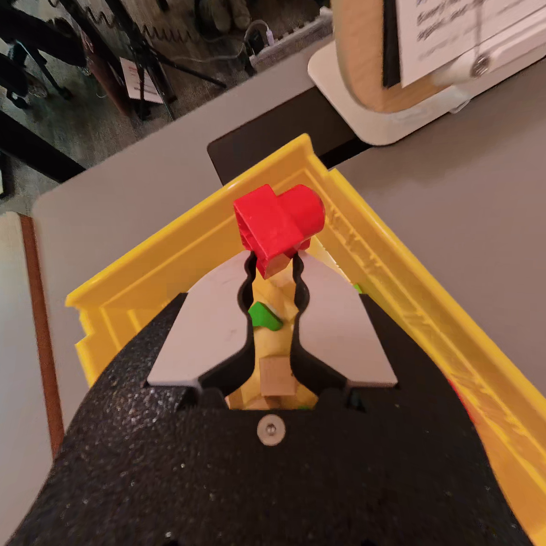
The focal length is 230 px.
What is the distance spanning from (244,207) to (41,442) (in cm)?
34.6

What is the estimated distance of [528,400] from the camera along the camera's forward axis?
0.354 ft

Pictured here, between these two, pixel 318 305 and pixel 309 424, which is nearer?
pixel 309 424

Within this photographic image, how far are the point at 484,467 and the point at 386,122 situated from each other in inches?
12.15

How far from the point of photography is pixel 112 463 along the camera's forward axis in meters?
0.044

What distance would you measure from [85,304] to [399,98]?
10.74 inches

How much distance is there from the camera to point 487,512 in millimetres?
41

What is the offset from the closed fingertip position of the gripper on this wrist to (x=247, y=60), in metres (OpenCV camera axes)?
(-0.142, -1.184, 1.148)

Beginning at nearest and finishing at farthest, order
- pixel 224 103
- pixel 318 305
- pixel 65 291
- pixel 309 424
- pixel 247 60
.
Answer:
1. pixel 309 424
2. pixel 318 305
3. pixel 65 291
4. pixel 224 103
5. pixel 247 60

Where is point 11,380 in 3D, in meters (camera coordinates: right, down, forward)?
(-0.309, 0.127, 0.270)

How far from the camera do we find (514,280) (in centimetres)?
20.7

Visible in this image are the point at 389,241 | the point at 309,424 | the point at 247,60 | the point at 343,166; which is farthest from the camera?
the point at 247,60

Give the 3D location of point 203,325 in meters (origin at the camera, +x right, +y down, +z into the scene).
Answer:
(-0.024, 0.018, 0.079)

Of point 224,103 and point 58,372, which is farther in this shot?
point 224,103

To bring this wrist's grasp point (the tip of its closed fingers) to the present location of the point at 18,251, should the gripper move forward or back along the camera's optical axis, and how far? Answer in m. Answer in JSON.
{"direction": "forward", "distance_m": 0.167}

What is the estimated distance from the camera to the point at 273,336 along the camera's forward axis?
0.757 ft

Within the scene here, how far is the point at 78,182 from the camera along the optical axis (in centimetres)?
32.6

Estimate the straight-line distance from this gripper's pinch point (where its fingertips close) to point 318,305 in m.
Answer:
0.063

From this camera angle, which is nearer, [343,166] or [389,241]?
[389,241]

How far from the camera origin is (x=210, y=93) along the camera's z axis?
1314 mm

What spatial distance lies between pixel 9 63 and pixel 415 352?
237.9 cm

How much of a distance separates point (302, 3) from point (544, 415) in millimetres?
2054

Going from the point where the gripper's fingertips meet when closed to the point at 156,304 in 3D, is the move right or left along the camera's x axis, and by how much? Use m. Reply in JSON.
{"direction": "left", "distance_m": 0.116}

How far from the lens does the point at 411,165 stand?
0.248 meters

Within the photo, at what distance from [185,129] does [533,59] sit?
1.328ft

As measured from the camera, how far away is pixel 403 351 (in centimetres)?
7.0

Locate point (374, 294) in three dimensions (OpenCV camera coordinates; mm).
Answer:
(87, 18, 197)
